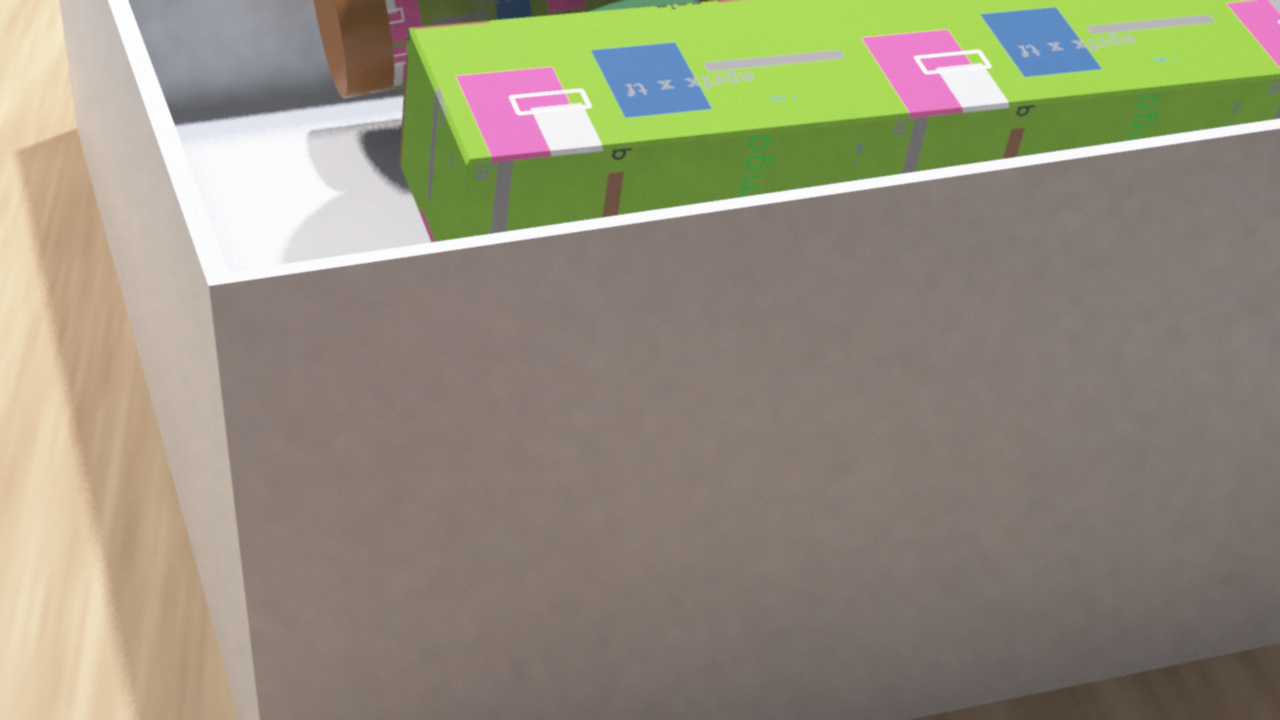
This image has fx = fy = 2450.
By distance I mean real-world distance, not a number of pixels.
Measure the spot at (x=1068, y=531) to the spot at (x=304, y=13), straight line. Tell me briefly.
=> About 405 millimeters, straight-line.
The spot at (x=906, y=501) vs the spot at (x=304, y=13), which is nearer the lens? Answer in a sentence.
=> The spot at (x=906, y=501) is nearer the lens.
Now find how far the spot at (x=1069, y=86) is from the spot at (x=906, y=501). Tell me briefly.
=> Estimated: 94 millimeters.
